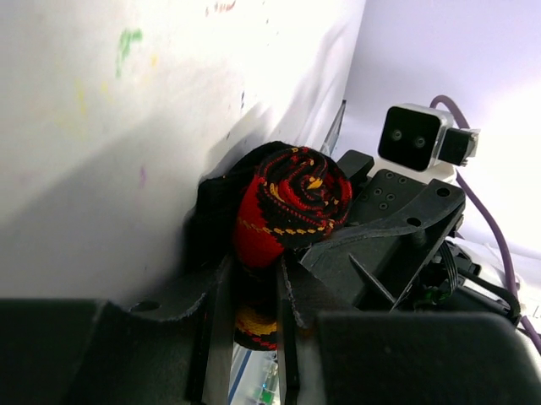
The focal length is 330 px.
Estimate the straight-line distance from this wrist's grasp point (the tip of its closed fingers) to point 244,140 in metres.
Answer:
0.047

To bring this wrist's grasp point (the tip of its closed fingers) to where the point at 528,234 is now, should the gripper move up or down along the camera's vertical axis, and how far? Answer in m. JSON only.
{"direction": "down", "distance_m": 0.041}

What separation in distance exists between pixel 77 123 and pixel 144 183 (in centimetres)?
2.7

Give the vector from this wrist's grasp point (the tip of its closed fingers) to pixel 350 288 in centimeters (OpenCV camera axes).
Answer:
(4.9, 2.7, 2.6)

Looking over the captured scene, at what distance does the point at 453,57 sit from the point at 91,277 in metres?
0.602

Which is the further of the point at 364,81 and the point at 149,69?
the point at 364,81

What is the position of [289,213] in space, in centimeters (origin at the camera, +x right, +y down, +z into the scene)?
(0.7, 0.3, 11.9)

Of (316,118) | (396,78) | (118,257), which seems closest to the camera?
(118,257)

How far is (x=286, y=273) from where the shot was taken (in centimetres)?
9.9

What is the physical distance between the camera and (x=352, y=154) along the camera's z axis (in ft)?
0.779

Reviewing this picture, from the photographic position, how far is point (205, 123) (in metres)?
0.108

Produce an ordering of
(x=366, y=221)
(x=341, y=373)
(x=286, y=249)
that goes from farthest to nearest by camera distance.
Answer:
(x=366, y=221) > (x=286, y=249) > (x=341, y=373)

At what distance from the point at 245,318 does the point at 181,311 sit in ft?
0.233

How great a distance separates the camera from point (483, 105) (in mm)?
539

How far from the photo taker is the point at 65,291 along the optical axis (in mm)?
68

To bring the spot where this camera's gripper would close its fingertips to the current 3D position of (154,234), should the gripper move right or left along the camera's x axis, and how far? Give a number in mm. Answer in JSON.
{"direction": "left", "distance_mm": 28}

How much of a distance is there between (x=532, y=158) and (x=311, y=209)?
619mm

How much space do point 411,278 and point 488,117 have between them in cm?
50.1

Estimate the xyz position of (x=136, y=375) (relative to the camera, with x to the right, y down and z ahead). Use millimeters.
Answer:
(-17, 21, 41)

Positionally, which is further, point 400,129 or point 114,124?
point 400,129

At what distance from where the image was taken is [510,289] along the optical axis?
0.295 metres

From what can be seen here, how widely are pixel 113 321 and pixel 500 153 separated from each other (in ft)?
2.271

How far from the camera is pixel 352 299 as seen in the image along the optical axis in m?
0.182

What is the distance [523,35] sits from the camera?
1.533ft

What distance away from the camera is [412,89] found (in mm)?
564

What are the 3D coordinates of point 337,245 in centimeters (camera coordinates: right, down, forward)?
(3.2, 1.9, 15.3)

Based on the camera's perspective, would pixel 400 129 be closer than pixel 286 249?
No
